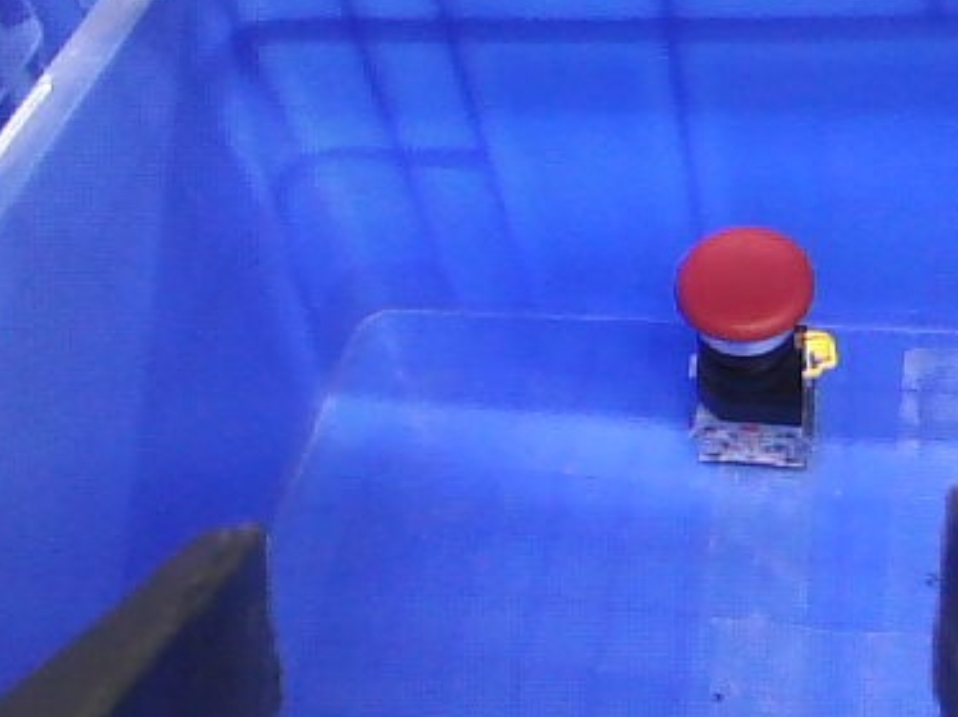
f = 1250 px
### What distance separates the red button from the camera (inches)? Round it. Say it as you would aloud.
thirteen inches

